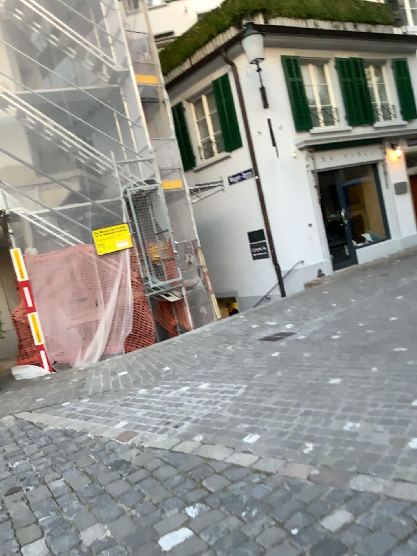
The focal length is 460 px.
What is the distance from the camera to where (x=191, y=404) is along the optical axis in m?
4.15

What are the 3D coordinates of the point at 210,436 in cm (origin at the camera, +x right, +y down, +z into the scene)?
(2, 120, 337)

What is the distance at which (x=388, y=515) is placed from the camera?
2.09 meters

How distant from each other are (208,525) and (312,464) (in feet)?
2.34

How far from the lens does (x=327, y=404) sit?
345 cm

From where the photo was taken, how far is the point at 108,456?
3443 millimetres

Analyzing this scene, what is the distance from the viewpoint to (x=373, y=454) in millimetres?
2625

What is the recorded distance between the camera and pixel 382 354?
4328 mm

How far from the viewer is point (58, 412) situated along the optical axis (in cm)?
482

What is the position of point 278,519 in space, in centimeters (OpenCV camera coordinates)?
(34, 121, 225)

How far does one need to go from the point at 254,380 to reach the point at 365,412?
4.60ft

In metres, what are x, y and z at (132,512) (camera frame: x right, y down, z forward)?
(-0.42, 1.35, 2.58)

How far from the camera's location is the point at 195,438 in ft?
11.1

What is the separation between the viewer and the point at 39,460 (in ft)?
12.0

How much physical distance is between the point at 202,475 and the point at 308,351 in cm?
238
